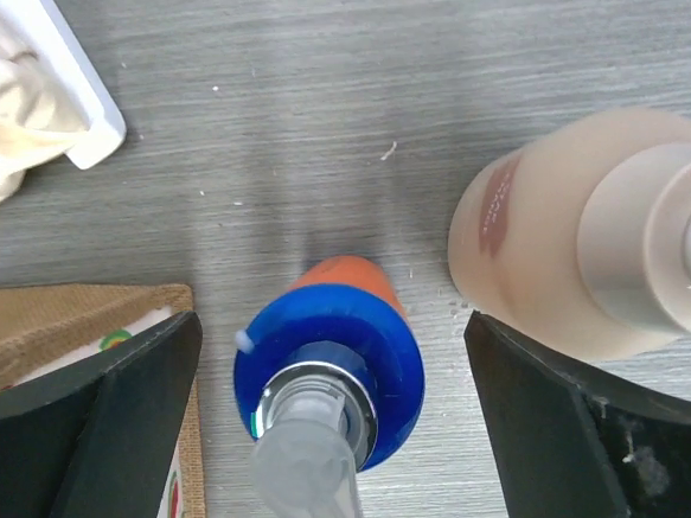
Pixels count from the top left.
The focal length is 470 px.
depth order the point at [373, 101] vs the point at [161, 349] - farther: the point at [373, 101]
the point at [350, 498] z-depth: 9.4 cm
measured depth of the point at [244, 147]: 25.7 cm
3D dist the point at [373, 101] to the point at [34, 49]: 17.4 cm
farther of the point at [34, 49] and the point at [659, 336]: the point at [34, 49]
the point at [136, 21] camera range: 25.4 cm
